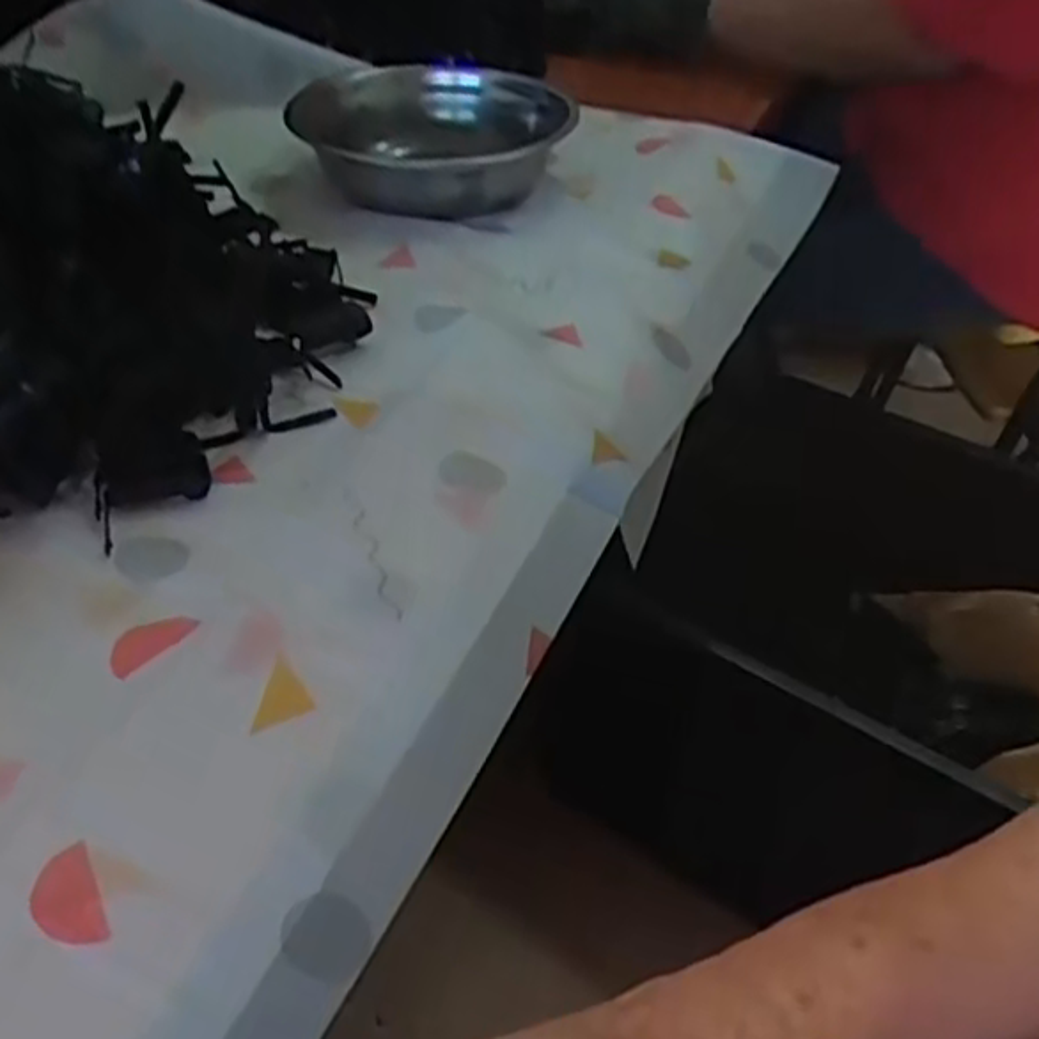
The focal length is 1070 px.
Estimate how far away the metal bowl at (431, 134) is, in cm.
80.1
